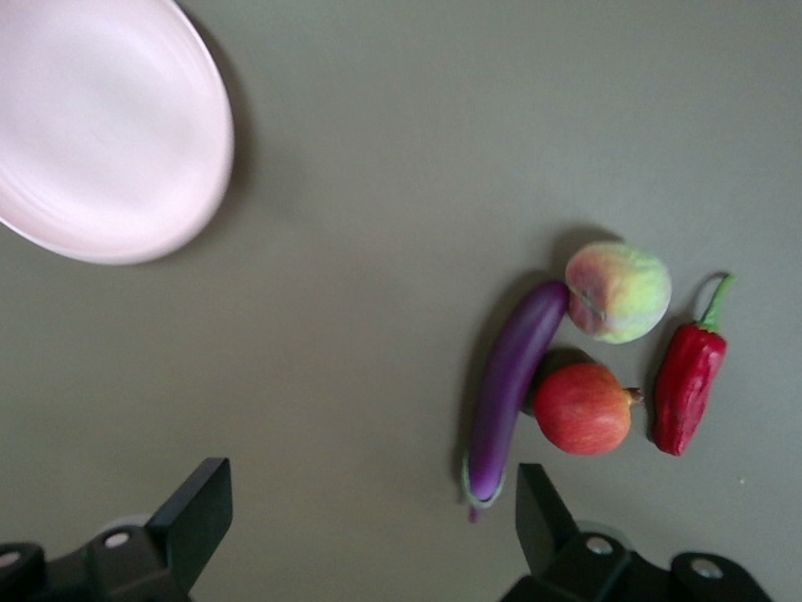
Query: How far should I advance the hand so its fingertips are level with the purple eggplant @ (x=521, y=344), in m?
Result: 0.223 meters
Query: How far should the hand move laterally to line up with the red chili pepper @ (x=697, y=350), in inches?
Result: 9.9 inches right
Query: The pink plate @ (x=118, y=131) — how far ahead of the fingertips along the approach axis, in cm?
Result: 19.3 centimeters
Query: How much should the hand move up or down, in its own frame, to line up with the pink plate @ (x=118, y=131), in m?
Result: 0.170 meters up
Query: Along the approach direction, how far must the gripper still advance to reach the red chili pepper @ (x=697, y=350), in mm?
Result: 234 millimeters
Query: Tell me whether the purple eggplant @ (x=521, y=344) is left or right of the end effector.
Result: right
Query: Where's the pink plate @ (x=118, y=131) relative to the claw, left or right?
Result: left
